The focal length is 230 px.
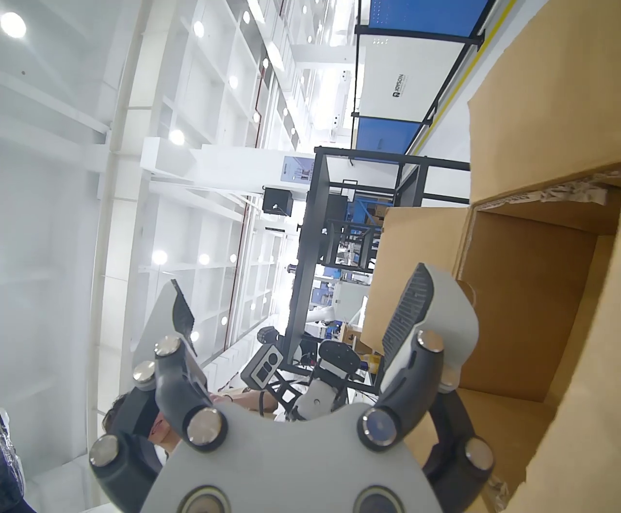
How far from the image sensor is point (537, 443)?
0.211 meters

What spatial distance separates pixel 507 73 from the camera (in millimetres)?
188

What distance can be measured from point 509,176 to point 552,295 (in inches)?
6.61

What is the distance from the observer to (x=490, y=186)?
9.06 inches

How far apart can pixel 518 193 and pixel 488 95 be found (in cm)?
11.1

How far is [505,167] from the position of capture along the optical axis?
204mm

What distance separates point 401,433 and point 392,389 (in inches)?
0.47

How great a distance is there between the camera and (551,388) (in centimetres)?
27.2

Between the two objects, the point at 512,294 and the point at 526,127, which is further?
the point at 512,294

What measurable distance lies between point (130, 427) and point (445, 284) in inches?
4.48

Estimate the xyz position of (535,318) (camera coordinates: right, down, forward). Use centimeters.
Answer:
(26.9, 7.5, 26.8)

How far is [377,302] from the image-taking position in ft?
1.243

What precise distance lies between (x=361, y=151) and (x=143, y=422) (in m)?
0.766

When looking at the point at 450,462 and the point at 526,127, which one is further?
the point at 526,127

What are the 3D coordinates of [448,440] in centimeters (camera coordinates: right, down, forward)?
(4.3, 5.8, 7.1)

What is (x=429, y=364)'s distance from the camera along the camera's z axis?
2.77 inches

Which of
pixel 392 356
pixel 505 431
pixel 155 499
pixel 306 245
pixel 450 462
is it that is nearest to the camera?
pixel 155 499

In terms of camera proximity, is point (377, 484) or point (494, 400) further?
point (494, 400)

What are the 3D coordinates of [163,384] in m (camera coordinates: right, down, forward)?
(-0.043, 0.037, 0.067)

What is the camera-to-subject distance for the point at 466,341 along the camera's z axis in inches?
3.03

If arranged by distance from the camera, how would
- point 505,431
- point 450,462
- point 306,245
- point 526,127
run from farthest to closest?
point 306,245 → point 505,431 → point 526,127 → point 450,462

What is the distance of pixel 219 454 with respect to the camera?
5.1 centimetres
